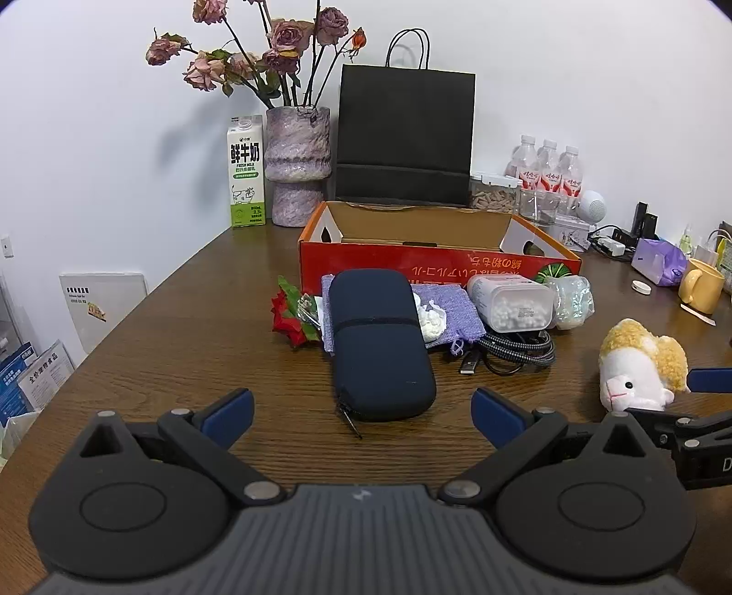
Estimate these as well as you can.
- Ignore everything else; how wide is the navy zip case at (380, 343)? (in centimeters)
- 7.0 cm, roughly.
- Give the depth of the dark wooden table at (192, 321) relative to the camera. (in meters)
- It's 0.345 m away.
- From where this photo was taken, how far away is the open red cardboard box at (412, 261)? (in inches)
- The open red cardboard box at (412, 261) sits about 13.9 in away.
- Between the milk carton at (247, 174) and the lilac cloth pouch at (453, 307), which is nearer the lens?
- The lilac cloth pouch, it seems.
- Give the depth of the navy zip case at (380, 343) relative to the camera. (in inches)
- Estimated at 10.0 in.
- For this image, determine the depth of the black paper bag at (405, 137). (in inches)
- Estimated at 23.1 in.
